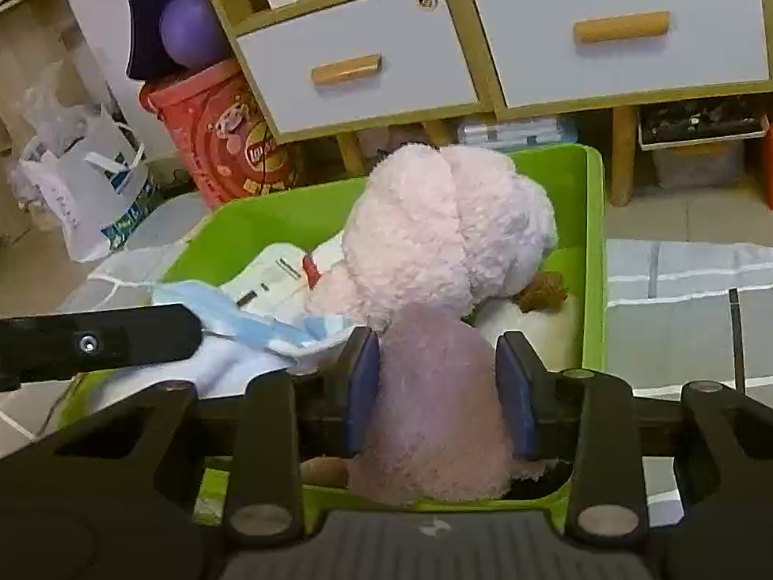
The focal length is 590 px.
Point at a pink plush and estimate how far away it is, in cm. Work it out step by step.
Pixel: (449, 228)
Opposite edges: (354, 207), (521, 289)
Size in the image = sqrt((521 - 354)^2 + (289 - 207)^2) = 186 px
Physical size: about 7.1 cm
Distance = focal length * physical size / size in the image = 590 * 7.1 / 186 = 22.5 cm
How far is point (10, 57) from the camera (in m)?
1.29
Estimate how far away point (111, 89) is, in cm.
149.0
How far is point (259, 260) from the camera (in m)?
0.36
